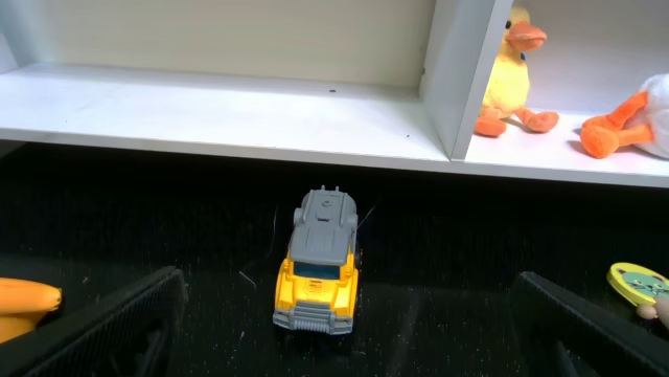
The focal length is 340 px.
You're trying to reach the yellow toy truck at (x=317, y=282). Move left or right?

left

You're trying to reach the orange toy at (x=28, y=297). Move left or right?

left

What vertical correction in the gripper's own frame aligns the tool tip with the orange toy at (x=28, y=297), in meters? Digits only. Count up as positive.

-0.101

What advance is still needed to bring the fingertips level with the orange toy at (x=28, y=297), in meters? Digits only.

0.095

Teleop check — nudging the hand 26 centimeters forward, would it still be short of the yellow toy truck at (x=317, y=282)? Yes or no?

No.

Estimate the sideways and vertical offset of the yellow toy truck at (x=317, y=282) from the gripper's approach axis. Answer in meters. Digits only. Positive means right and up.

[-0.014, -0.088]

